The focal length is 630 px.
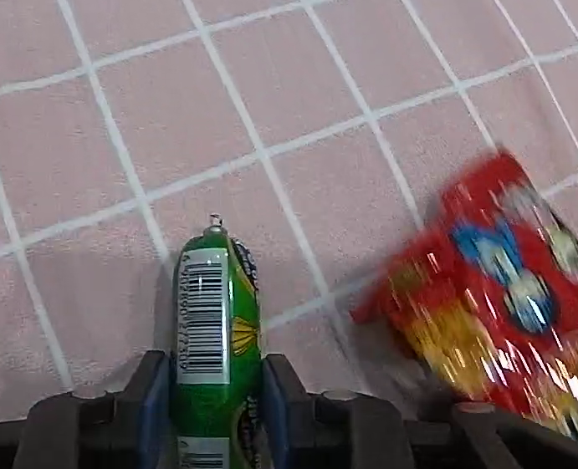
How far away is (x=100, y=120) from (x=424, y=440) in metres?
0.131

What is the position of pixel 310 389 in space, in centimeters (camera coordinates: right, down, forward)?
(0.7, 4.4, 17.5)

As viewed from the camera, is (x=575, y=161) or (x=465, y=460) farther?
(x=575, y=161)

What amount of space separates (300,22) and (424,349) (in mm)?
114

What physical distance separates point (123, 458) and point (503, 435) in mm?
62

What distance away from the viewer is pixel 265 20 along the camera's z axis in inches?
7.86

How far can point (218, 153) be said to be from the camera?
18.4 centimetres

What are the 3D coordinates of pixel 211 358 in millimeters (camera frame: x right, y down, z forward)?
(-17, 28, 137)

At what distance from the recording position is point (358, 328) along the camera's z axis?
7.17 inches

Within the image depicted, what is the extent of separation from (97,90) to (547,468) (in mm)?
158

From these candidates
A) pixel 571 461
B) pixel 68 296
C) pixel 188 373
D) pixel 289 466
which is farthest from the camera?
pixel 68 296

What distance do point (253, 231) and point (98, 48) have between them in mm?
75

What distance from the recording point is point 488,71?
217mm

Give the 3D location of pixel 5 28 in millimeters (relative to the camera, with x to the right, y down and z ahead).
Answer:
(-89, -66, 176)

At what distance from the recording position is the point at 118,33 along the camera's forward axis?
185 mm

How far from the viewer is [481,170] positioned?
189 mm

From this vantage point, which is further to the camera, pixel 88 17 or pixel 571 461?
pixel 88 17

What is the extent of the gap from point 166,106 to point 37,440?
0.123m

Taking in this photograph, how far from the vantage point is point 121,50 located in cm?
18.4

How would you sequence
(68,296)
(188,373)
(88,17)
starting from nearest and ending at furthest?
(188,373), (68,296), (88,17)

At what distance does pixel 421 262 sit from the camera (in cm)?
17.1

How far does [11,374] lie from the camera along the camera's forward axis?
15.5 cm

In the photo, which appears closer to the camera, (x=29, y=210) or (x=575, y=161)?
(x=29, y=210)
